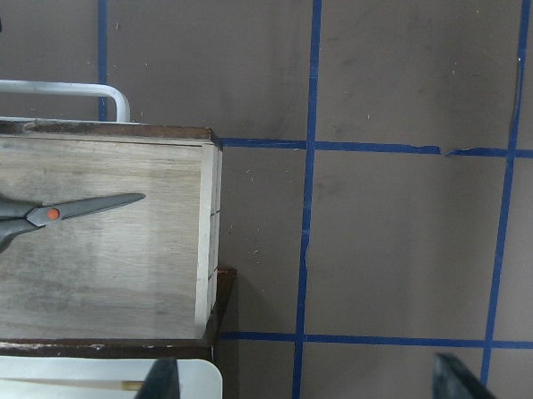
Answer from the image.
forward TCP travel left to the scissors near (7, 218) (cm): 21.2
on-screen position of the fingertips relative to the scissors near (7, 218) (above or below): below
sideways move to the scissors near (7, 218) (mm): 250 left
